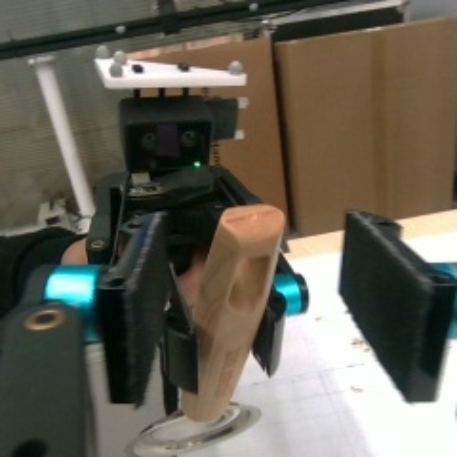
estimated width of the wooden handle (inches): 0.7
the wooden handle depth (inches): 4.4
